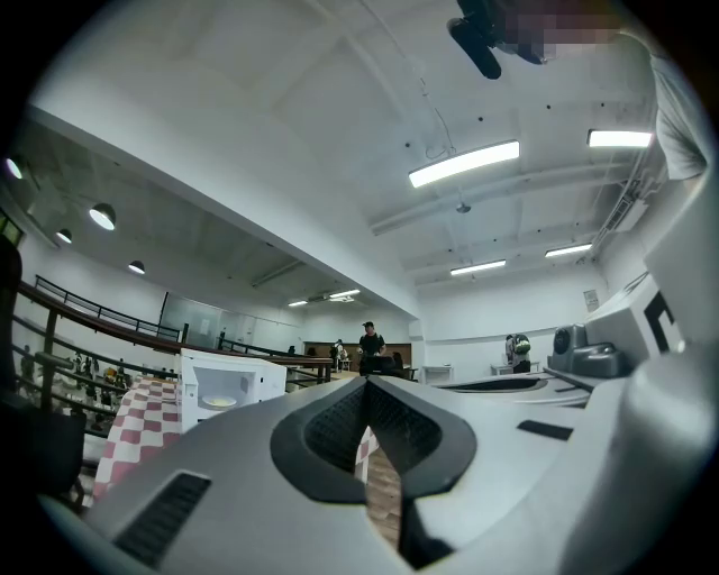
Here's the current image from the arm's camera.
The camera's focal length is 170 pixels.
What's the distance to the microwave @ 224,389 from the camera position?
0.68m
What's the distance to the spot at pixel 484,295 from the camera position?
4.16m
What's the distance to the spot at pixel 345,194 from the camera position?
2.72m
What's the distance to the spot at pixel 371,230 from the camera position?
3.31m
